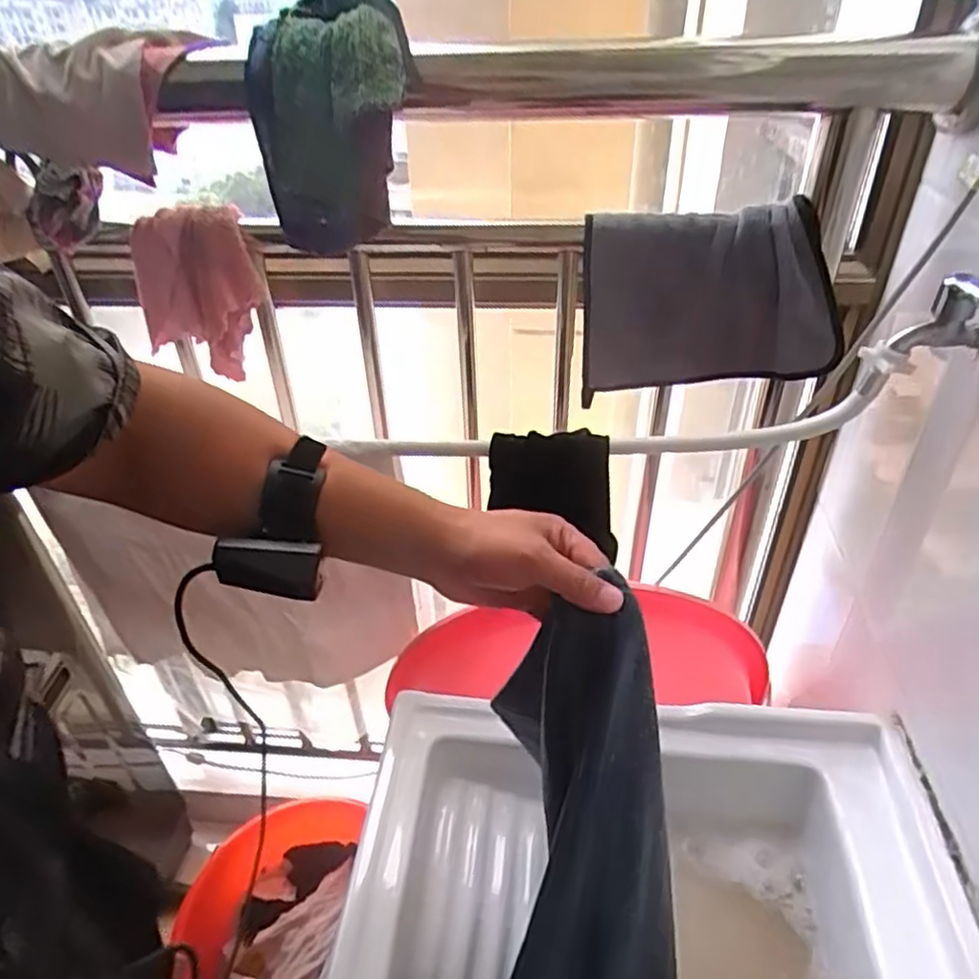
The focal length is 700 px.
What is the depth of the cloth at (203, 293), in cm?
77.9
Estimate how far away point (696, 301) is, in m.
0.782
